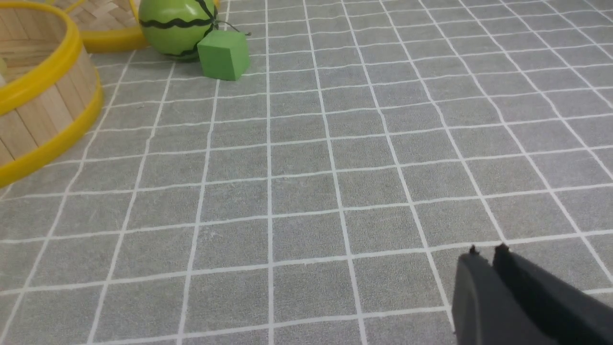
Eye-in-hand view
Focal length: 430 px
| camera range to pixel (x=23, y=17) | 42.7cm |
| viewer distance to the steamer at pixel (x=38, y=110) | 32.8cm |
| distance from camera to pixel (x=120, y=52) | 48.3cm |
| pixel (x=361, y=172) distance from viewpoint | 32.4cm |
